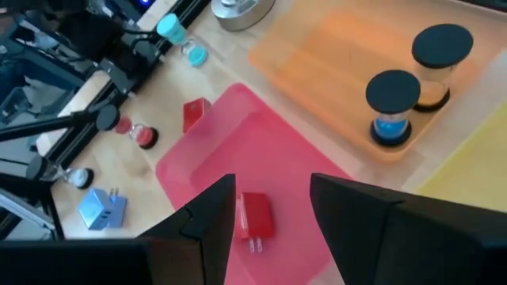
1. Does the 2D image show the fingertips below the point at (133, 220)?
no
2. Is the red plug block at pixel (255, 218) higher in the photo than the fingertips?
no
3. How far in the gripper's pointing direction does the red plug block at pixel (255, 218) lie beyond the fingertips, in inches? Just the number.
6.7
